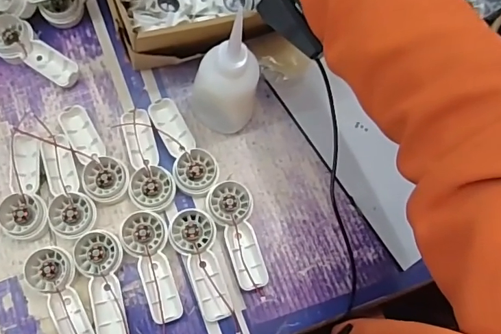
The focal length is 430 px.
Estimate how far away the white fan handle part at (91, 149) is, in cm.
45.2
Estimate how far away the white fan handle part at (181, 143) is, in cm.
45.9
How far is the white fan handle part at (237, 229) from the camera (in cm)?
43.6
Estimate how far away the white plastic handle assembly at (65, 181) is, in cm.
43.8
